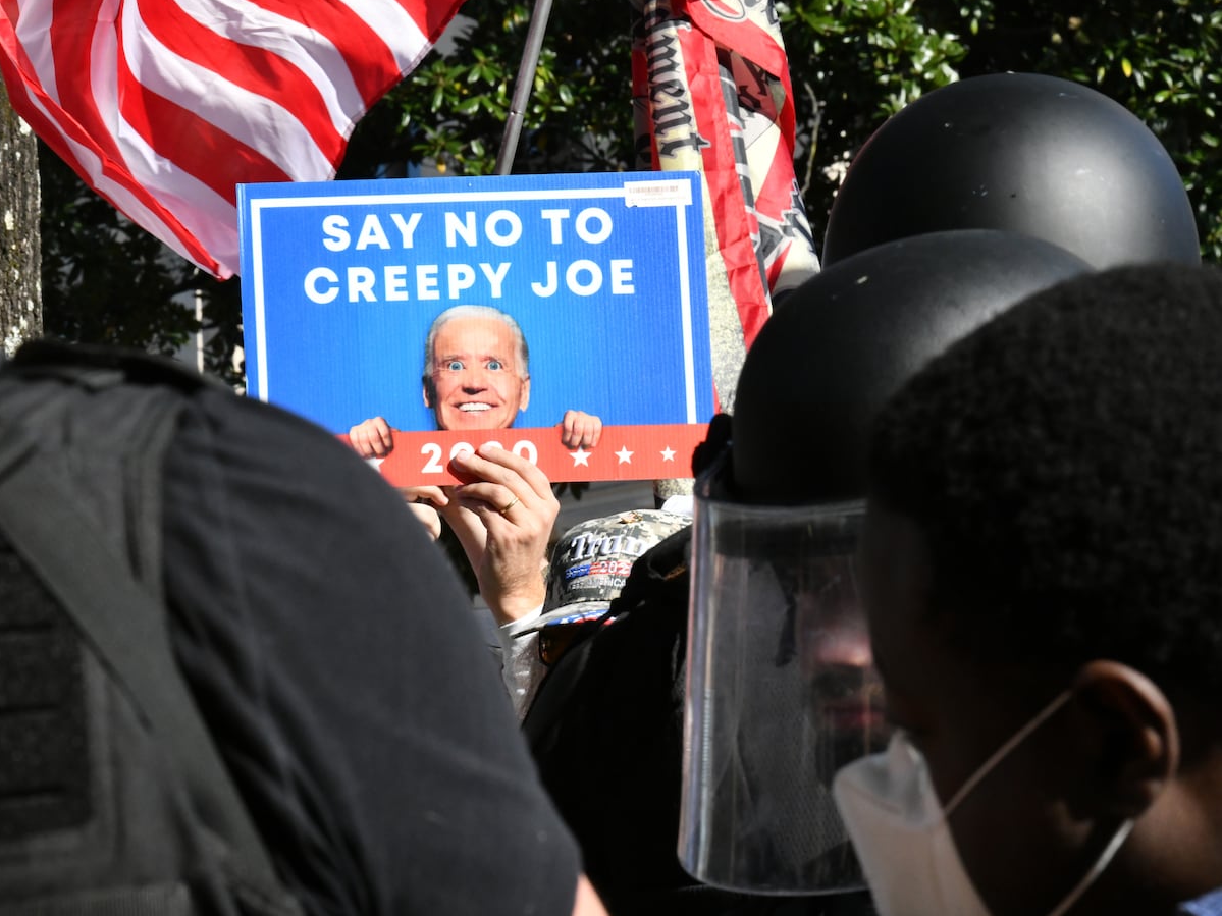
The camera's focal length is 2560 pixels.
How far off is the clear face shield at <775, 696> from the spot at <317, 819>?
54 cm

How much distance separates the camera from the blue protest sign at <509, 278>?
248 cm

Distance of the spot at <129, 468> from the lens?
123 cm

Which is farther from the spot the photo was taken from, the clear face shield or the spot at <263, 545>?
the clear face shield

